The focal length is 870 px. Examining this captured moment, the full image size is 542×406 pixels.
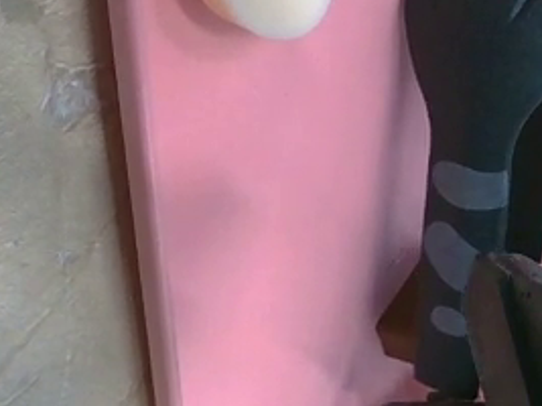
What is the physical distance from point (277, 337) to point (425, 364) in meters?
0.059

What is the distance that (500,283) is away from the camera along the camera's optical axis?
5.94 inches

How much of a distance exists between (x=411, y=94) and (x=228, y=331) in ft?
0.298

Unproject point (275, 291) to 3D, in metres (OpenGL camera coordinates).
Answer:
(0.001, -0.023, -0.238)

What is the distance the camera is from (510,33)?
221 millimetres

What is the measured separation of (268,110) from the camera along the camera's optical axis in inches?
8.22

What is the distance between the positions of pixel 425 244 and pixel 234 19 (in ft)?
0.379

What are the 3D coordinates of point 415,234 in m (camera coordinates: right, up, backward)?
(0.048, -0.010, -0.297)

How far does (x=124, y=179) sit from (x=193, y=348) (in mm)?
56

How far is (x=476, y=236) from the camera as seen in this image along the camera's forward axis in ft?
0.814

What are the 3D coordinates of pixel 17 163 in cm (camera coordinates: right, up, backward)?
(-4.6, 0.7, -15.7)

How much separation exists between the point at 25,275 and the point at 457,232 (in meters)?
0.129

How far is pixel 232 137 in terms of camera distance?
0.202m

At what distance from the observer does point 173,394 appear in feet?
0.668

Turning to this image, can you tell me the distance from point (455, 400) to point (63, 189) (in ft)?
0.495

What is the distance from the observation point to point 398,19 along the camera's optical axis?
0.242 meters

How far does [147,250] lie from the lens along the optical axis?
0.594 ft

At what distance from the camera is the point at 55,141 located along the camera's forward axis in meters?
0.163
